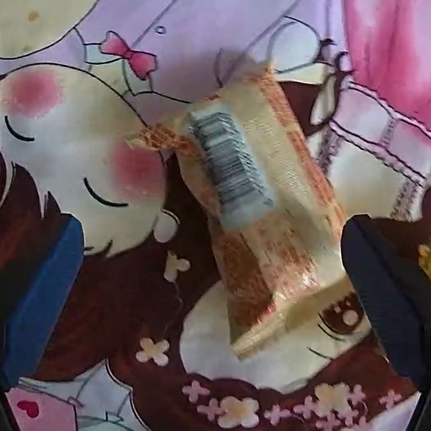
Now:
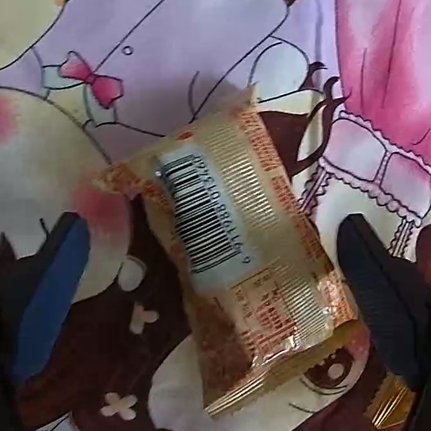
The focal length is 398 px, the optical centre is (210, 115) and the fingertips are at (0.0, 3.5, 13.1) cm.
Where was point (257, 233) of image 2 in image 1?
[277, 179]
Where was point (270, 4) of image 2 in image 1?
out of view
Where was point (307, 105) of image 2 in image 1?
[318, 76]
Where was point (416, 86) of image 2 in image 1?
[418, 61]
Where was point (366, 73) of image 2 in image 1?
[371, 49]
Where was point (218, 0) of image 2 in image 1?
out of view
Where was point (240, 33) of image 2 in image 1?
[258, 14]
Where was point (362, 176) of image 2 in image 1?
[369, 139]
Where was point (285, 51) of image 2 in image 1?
[298, 29]
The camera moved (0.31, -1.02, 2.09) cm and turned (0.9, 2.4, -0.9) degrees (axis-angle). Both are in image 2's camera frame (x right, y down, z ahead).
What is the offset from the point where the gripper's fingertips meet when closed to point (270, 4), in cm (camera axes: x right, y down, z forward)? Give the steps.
Match in image 1: out of view, so can't triangulate
Depth ~ 16.6 cm
Right of the camera ~ 2.6 cm
Down from the camera ~ -4.8 cm
Offset = (right, down, depth) - fingertips = (2.6, -4.8, 16.6) - (0.0, 3.5, 13.1) = (2.6, -8.3, 3.5) cm
Between the fingers? no
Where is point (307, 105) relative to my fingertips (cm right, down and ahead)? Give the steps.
Match in image 1: (318, 76)
Lens distortion: small
With the camera's turn undone = (318, 76) rotated by (-0.9, -2.4, 0.9) degrees = (301, 84)
Shift in y = 84 - 105 = -21 px
Pixels from centre = 84 - 115 = -31 px
Depth = (focal length * move down - pixels from centre * move ahead) / shift = (398 * (-1.02) - (-31) * 2.09) / (-21) = (-405.96 - (-64.79)) / (-21) = -341.17 / (-21) = 16.2 cm
Right of the camera = (x - centre x) * depth / focal length = (307 - 210) * 16.2 / 398 = 3.9 cm
Down from the camera = (y - centre y) * depth / focal length = (105 - 115) * 16.2 / 398 = -0.4 cm
Offset = (right, down, depth) - fingertips = (3.9, -0.4, 16.2) - (0.0, 3.5, 13.1) = (3.9, -3.9, 3.1) cm
Between the fingers? no
